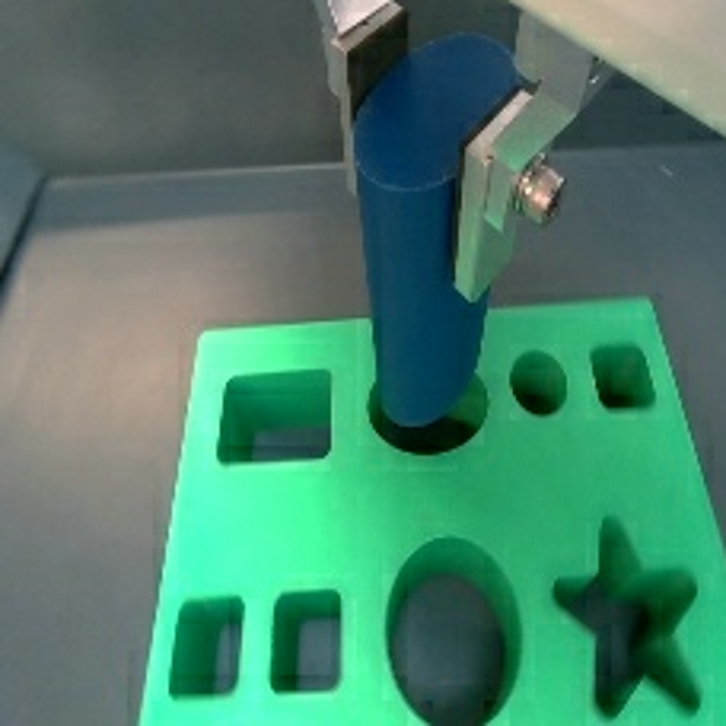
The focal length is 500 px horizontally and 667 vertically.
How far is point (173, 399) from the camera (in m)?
0.294
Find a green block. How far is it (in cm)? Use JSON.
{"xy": [294, 520], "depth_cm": 21.2}
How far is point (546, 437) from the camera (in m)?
0.224
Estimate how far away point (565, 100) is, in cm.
10.2
